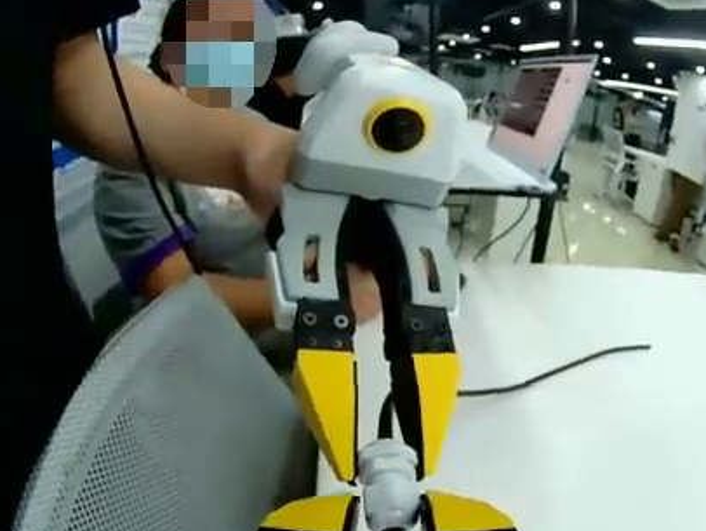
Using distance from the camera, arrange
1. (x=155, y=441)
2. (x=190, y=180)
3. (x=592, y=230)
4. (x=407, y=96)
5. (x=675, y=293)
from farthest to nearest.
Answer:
(x=592, y=230) → (x=675, y=293) → (x=190, y=180) → (x=155, y=441) → (x=407, y=96)

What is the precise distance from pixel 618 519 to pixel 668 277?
620mm

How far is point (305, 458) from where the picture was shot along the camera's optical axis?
1.020 ft

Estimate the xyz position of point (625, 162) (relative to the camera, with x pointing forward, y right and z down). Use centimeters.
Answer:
(313.1, 293.0, -125.3)

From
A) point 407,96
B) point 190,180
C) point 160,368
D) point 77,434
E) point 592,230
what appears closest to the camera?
point 407,96

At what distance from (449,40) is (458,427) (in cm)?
563.8

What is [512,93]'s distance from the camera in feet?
2.325

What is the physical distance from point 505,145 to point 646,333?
463 millimetres

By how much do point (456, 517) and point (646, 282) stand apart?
72.8 centimetres

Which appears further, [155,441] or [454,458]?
[454,458]

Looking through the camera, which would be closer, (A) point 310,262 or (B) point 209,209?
(A) point 310,262

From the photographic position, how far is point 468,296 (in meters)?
0.516

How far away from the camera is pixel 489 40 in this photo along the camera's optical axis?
4403 mm

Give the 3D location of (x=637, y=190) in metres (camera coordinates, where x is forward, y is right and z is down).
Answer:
(3.066, 3.030, -0.938)

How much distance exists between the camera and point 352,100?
13.6 centimetres

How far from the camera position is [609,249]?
7.955 feet

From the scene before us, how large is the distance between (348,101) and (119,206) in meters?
0.495

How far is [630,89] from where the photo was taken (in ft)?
12.894

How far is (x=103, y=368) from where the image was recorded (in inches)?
7.59

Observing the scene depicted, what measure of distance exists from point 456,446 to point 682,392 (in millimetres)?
329

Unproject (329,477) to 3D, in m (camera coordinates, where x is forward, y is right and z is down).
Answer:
(0.271, -0.022, 0.176)

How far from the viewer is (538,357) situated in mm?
394

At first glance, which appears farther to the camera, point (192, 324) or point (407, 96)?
point (192, 324)
